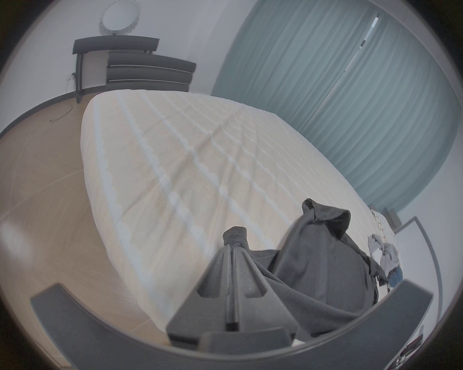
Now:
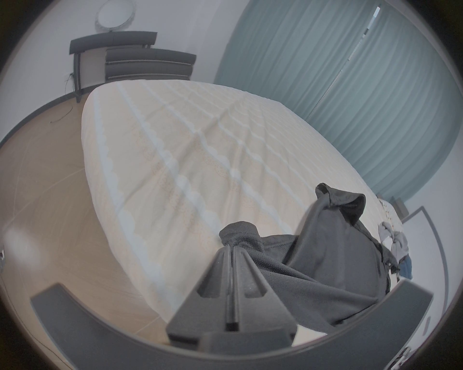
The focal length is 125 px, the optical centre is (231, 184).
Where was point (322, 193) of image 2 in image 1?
[308, 208]
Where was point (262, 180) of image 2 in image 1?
[249, 196]
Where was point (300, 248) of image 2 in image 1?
[280, 262]
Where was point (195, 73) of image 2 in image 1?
[194, 81]
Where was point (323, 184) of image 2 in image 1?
[310, 200]
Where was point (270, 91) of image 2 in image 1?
[267, 103]
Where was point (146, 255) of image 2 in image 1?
[140, 263]
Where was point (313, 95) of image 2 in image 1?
[309, 108]
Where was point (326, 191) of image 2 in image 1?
[311, 207]
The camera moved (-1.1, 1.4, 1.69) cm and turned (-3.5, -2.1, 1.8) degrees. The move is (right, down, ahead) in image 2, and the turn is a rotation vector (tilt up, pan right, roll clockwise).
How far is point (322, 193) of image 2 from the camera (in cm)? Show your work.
Same point in image 1: (308, 208)
Lens distortion: too large to triangulate
Depth ≈ 24.1 cm
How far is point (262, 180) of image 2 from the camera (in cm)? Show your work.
Same point in image 1: (249, 196)
Lens distortion: small
Without the rotation = (249, 196) rotated by (3.5, 2.1, -1.8) degrees = (254, 188)
Parallax in x = 254 − 262 = -8 px, too small to triangulate
Depth ≈ 20.0 cm
